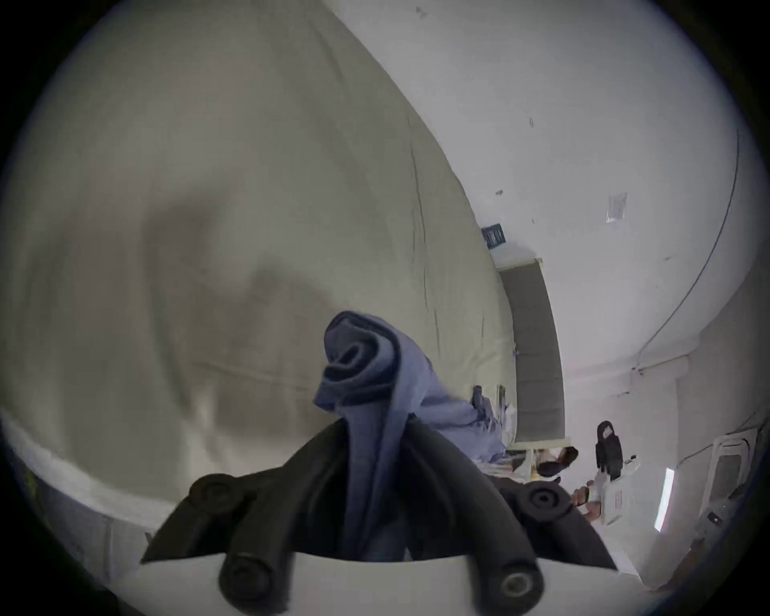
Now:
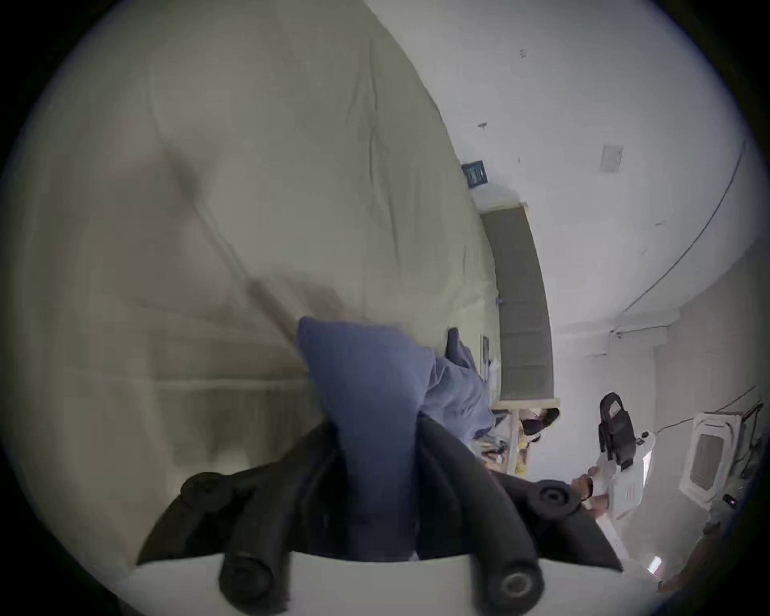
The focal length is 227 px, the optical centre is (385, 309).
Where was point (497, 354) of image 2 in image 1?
[513, 401]
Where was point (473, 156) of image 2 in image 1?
[491, 220]
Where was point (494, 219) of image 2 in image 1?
[511, 276]
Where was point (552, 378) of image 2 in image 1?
[564, 420]
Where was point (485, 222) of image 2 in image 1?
[503, 279]
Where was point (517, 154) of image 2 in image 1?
[531, 215]
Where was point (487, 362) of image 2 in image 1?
[503, 407]
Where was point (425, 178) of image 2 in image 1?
[454, 277]
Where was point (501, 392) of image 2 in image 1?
[516, 434]
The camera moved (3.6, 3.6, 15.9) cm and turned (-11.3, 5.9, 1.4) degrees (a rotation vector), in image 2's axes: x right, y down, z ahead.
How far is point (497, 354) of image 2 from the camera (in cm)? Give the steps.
Match in image 1: (513, 401)
Lens distortion: too large to triangulate
Estimated depth ≈ 92.8 cm
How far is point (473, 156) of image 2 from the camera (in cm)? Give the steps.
Match in image 1: (491, 220)
Lens distortion: too large to triangulate
Estimated depth ≈ 96.9 cm
